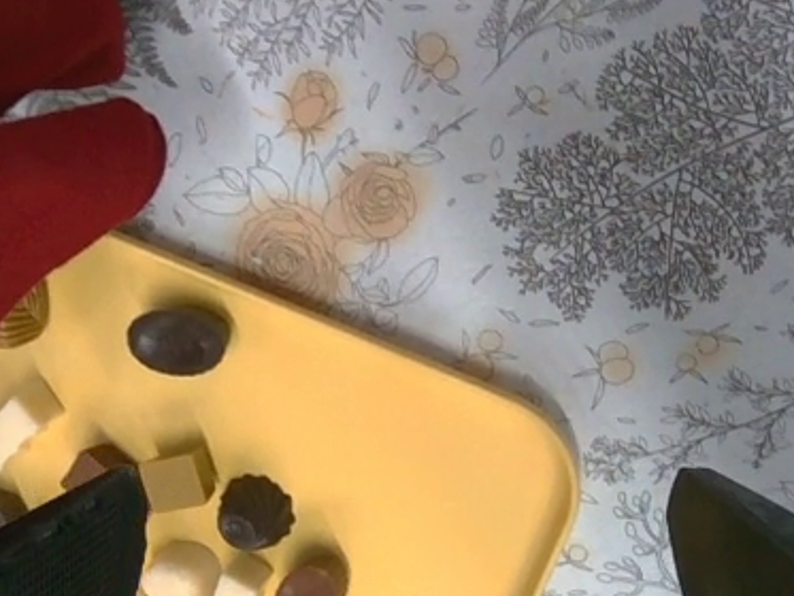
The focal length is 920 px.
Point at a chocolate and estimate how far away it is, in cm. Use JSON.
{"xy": [177, 337], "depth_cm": 32.4}
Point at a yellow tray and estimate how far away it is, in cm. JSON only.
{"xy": [422, 469], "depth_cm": 33.4}
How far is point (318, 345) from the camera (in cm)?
33.2
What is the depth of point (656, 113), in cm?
28.2
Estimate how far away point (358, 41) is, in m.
0.300
